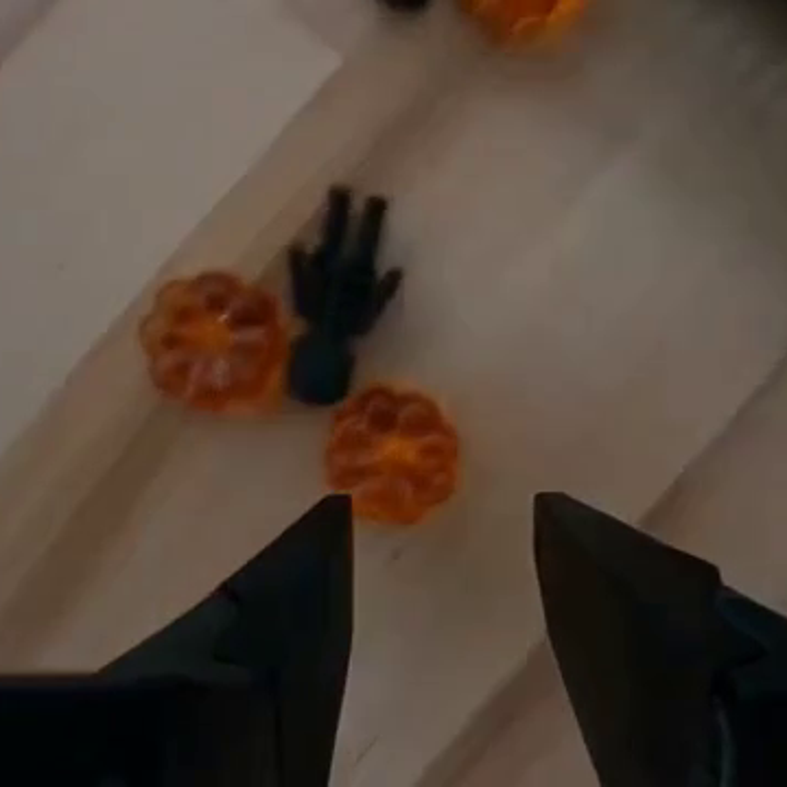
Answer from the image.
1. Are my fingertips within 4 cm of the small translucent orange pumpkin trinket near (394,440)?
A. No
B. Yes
B
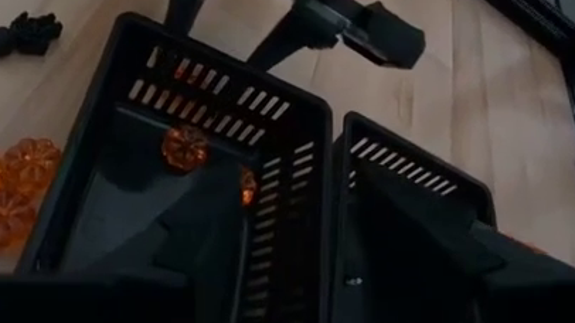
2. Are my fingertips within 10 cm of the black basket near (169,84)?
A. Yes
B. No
B
